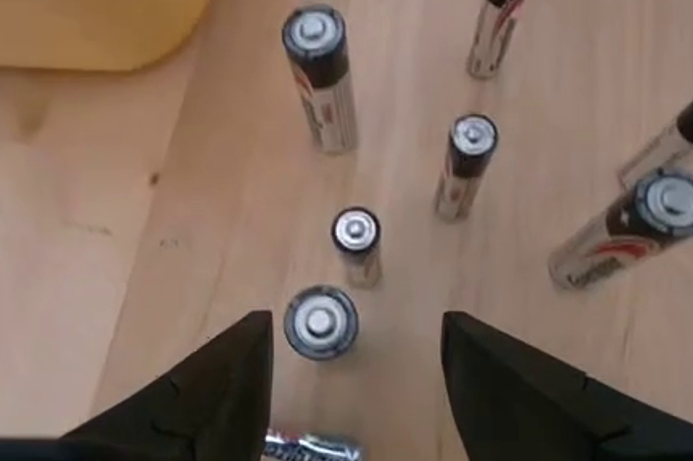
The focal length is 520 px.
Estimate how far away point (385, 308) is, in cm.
14.3
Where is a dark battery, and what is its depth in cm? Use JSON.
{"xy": [658, 216], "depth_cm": 9.4}
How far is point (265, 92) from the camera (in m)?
0.16
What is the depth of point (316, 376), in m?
0.14
